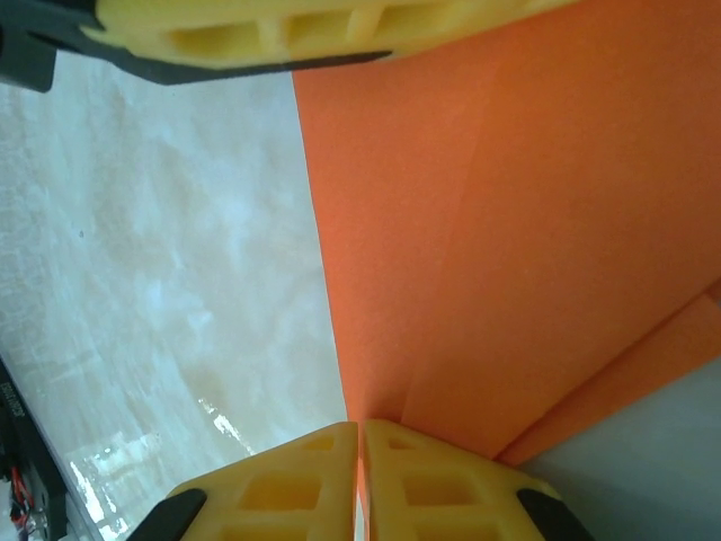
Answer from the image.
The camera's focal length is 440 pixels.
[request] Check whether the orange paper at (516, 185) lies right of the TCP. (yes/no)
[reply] Yes
